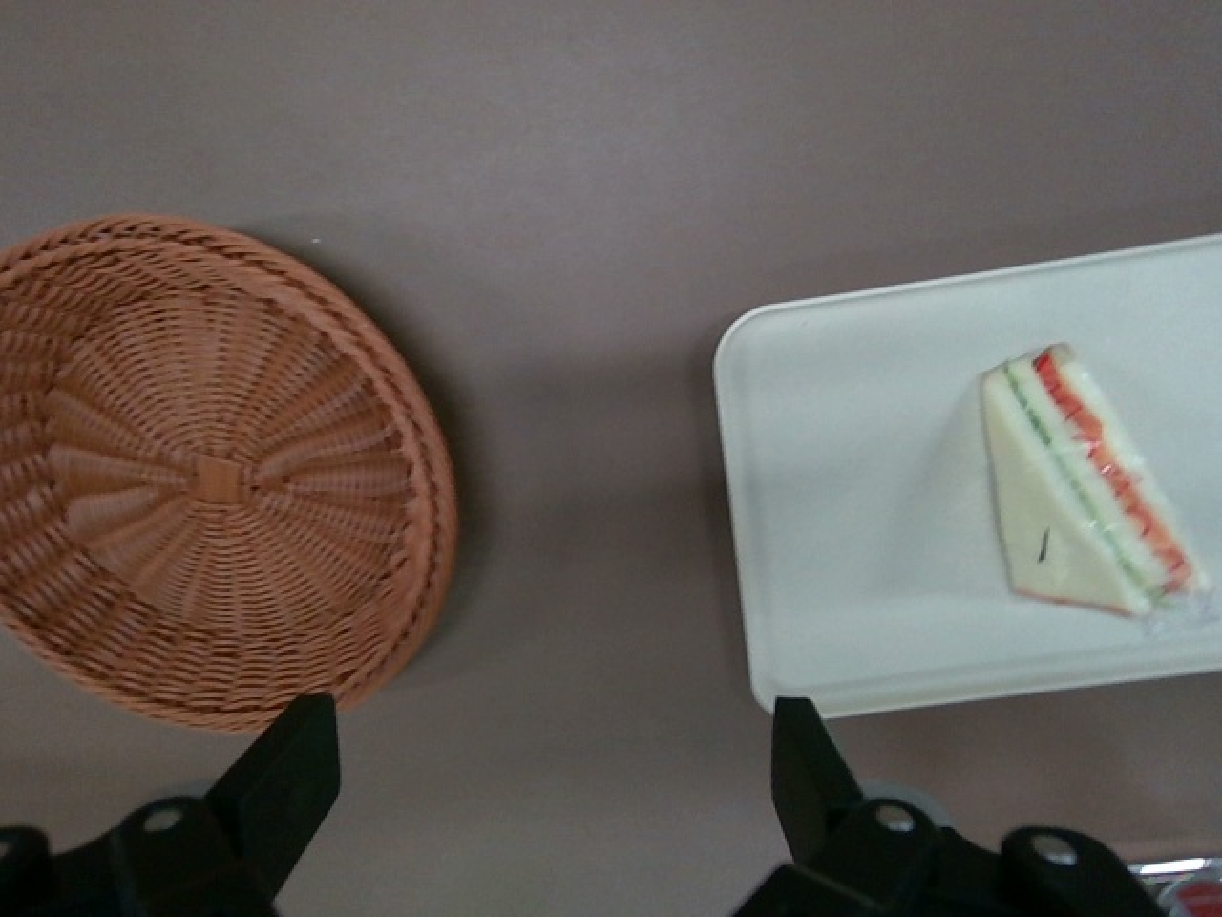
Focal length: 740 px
The maximum extent of the sandwich is roughly 14.1 centimeters.
The true width of the sandwich is 8.5 centimeters.
